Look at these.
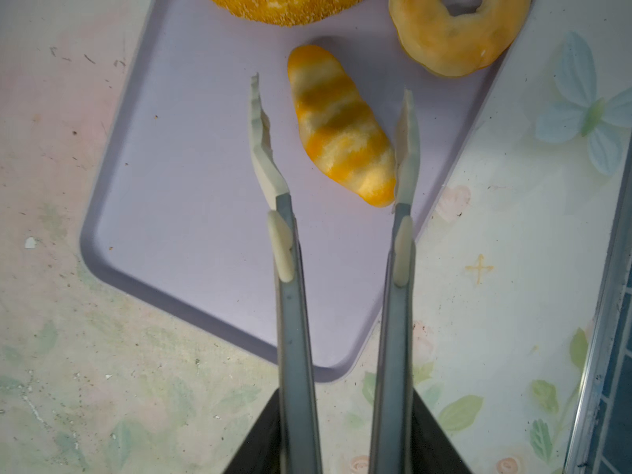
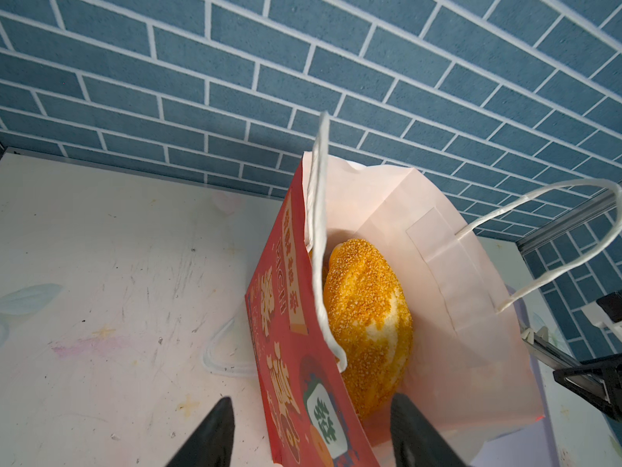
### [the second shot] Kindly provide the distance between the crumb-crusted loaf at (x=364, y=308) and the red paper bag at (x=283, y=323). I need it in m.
0.076 m

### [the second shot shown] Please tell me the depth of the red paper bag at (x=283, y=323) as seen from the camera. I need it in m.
0.192 m

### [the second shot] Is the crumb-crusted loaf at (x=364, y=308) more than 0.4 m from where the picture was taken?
no

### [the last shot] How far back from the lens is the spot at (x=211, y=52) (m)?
0.338 m

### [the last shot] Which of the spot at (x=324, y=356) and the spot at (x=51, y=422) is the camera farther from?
the spot at (x=51, y=422)

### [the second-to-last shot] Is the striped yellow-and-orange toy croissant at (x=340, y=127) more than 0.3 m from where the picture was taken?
no

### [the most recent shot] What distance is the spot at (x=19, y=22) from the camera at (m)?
0.304 m

